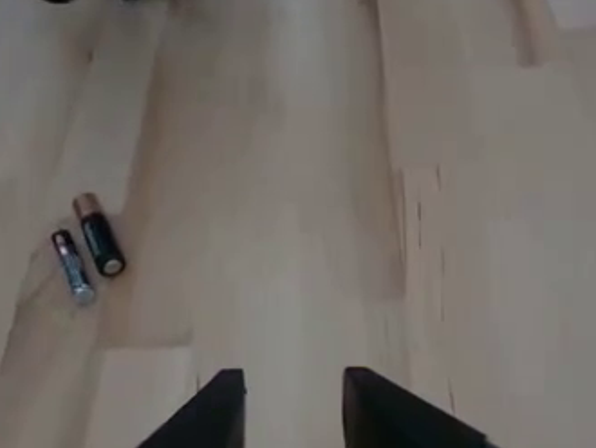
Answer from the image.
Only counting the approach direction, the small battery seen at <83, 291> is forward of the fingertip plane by 0.165 m.
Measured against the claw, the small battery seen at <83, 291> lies left.
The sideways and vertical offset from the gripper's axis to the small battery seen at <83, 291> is 0.080 m left and 0.043 m down.
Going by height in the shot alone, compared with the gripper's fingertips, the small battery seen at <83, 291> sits higher.
